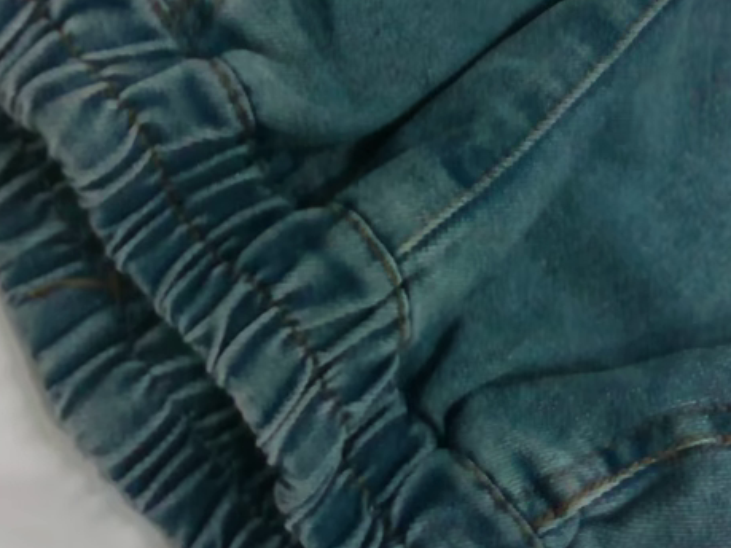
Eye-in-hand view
nearer item, the ruffled waist located at (217, 301) vs point (631, 131): The ruffled waist located at (217, 301)
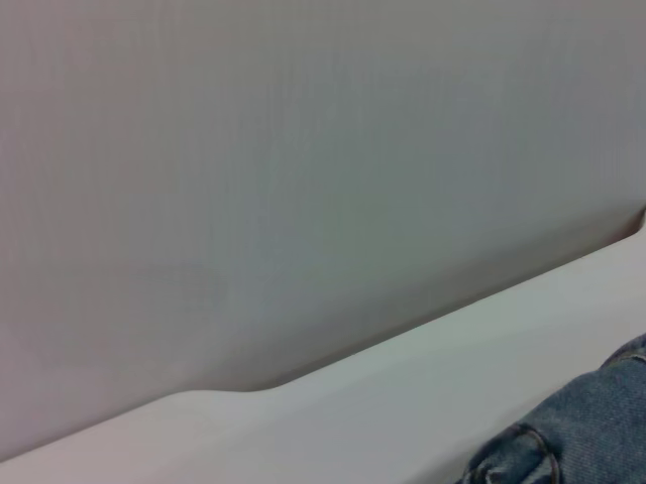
nearer item, the table located at (403, 383) vs point (457, 41): Point (457, 41)
